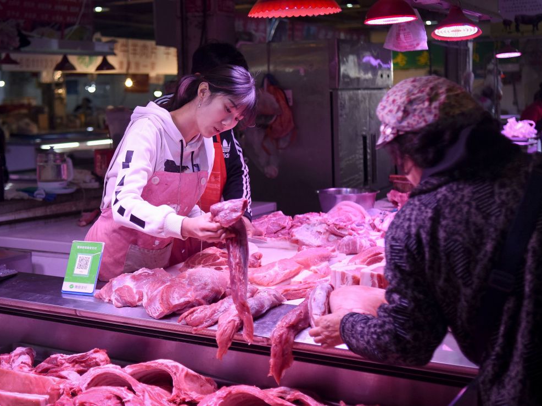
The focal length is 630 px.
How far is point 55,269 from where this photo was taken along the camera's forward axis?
14.5 ft

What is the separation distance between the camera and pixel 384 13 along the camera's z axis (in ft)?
14.6

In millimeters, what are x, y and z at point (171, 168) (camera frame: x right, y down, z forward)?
(-469, -162, 2981)

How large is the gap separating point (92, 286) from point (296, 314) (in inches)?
39.4

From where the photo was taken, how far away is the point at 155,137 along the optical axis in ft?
9.29

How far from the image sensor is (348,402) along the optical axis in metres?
2.31

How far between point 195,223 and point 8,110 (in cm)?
1578

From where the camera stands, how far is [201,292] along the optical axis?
2625mm

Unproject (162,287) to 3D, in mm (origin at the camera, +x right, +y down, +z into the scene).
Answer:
(-450, 353, 2626)

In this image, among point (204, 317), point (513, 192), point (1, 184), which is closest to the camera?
point (513, 192)

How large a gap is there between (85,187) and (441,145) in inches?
197

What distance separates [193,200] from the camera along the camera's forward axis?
10.3 ft

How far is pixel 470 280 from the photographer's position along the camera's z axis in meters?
1.63

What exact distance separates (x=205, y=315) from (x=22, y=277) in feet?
4.03

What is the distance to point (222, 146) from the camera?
4046mm

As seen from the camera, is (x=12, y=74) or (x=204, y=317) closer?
(x=204, y=317)

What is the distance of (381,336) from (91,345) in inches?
58.7

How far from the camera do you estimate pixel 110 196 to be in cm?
292

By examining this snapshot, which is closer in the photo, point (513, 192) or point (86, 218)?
point (513, 192)

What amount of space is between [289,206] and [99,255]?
189 inches

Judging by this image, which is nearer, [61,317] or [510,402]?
[510,402]

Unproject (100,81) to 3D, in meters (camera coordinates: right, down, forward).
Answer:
(-5.28, -3.78, 19.56)

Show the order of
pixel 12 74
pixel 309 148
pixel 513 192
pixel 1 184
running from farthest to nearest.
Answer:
pixel 12 74 > pixel 309 148 > pixel 1 184 > pixel 513 192
